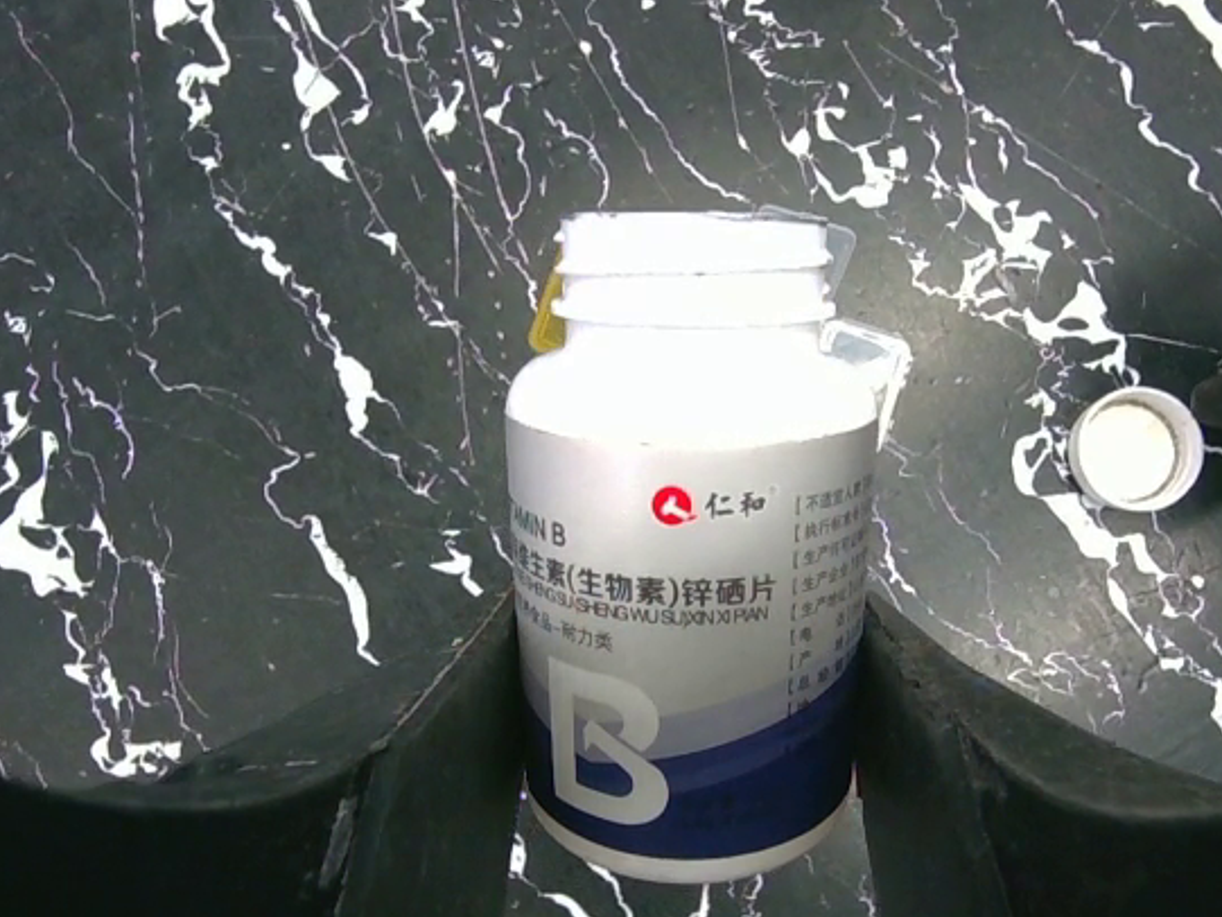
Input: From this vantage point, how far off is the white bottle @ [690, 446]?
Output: Approx. 4.0 in
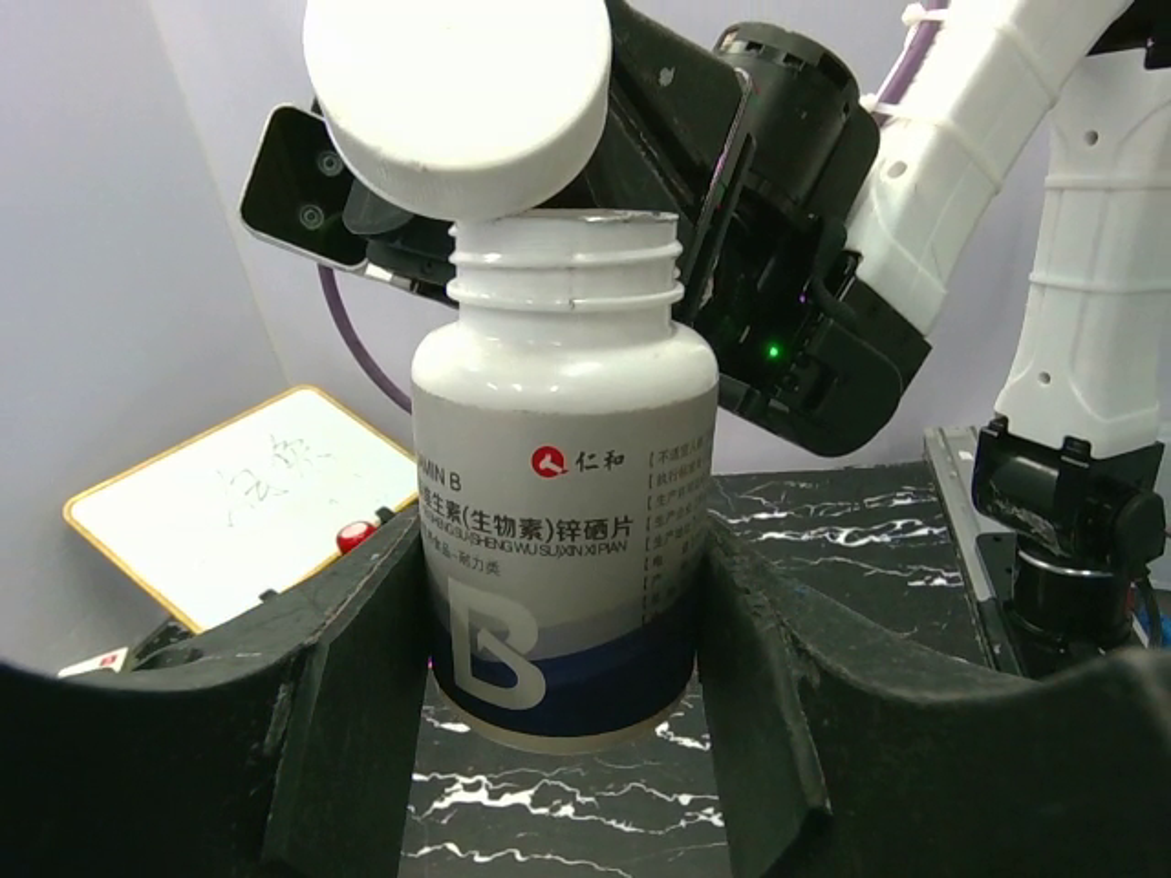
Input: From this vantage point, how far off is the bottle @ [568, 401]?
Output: Approx. 3.9 in
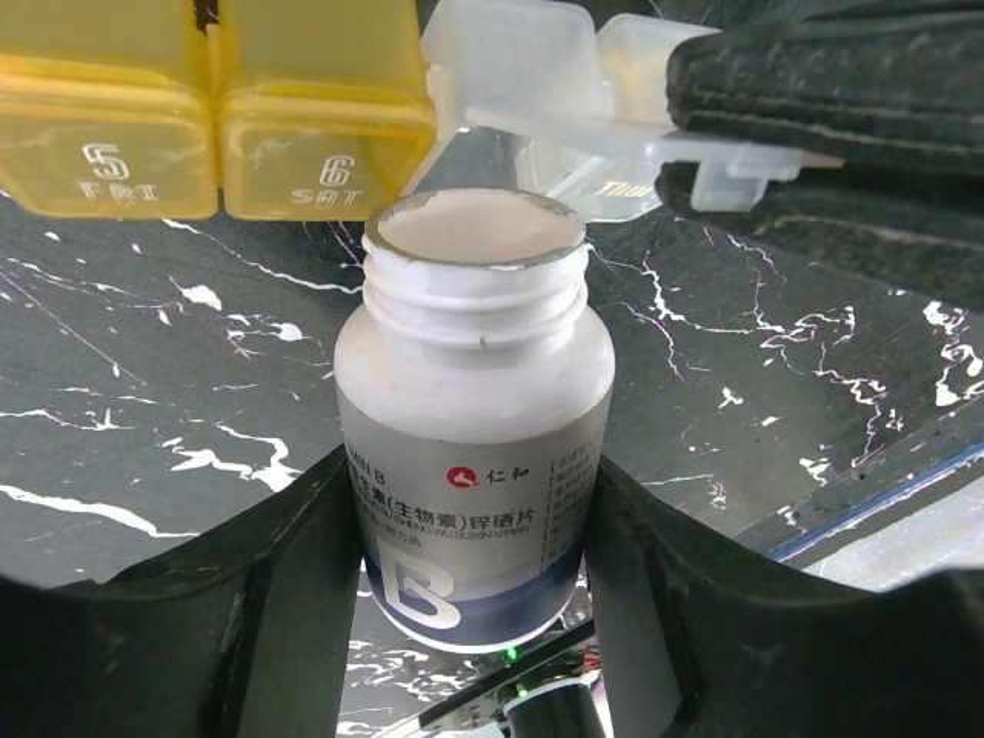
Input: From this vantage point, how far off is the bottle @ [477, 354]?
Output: Approx. 3.5 in
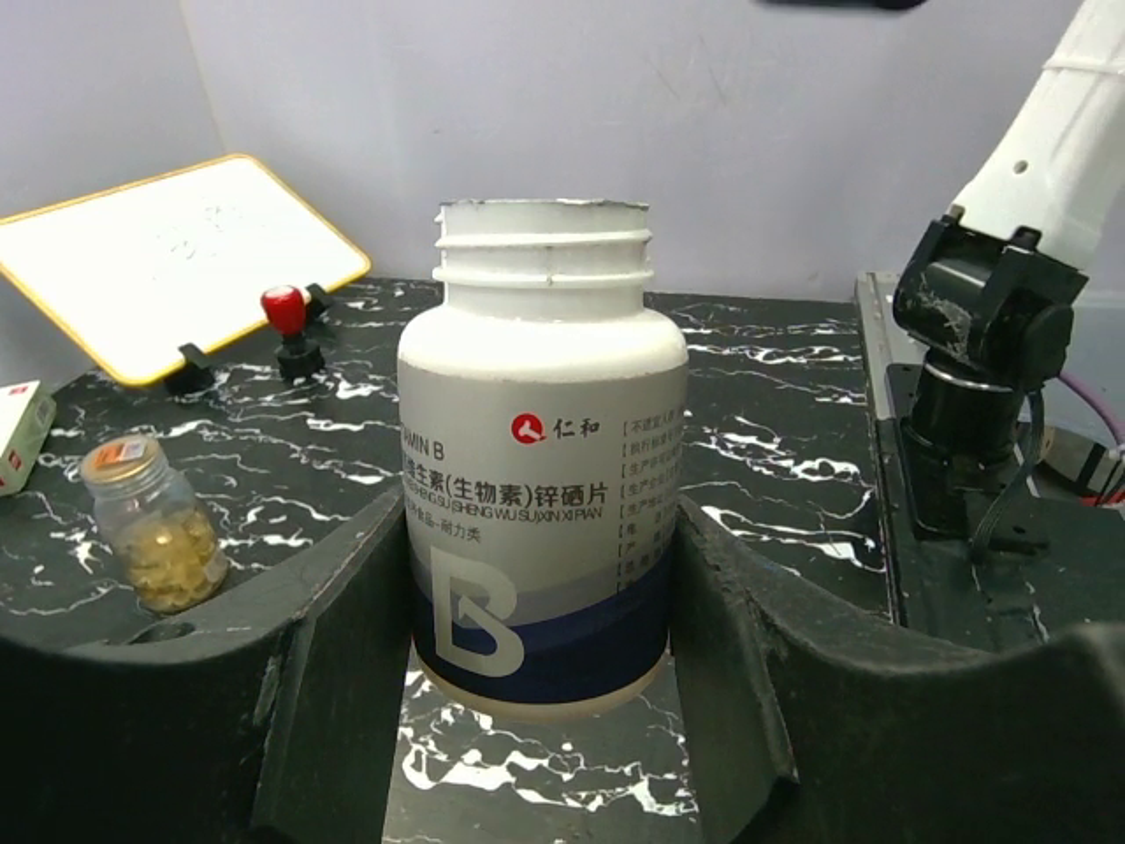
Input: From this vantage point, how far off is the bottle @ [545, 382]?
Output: Approx. 3.9 in
